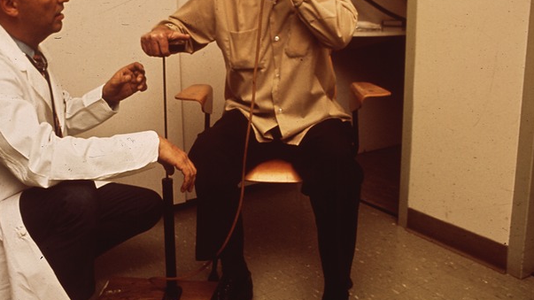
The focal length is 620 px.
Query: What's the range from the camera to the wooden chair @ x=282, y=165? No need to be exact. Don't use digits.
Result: one hundred eighty-three centimetres
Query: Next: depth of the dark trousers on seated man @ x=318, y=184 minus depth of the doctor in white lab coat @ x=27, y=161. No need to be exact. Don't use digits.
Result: twenty-seven centimetres
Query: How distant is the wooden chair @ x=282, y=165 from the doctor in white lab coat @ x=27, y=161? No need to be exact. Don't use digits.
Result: seventy-four centimetres
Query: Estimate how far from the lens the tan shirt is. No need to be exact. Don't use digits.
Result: one hundred ninety-five centimetres
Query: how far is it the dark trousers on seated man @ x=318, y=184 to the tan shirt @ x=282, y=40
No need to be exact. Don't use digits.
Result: forty-eight centimetres
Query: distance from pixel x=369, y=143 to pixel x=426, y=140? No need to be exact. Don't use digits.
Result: one hundred five centimetres
